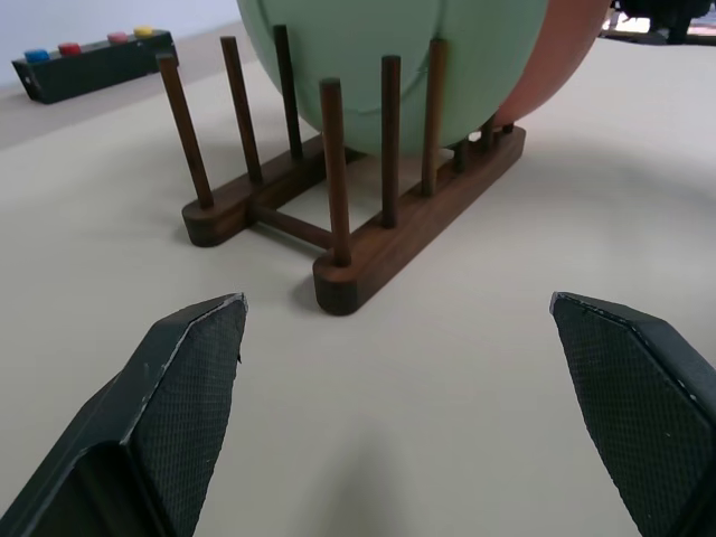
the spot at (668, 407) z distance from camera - 6 cm
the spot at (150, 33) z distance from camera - 53 cm
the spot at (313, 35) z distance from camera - 25 cm
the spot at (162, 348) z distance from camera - 7 cm
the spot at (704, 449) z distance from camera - 6 cm
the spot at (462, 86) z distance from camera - 21 cm
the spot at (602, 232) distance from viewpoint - 24 cm
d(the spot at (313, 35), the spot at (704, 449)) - 26 cm
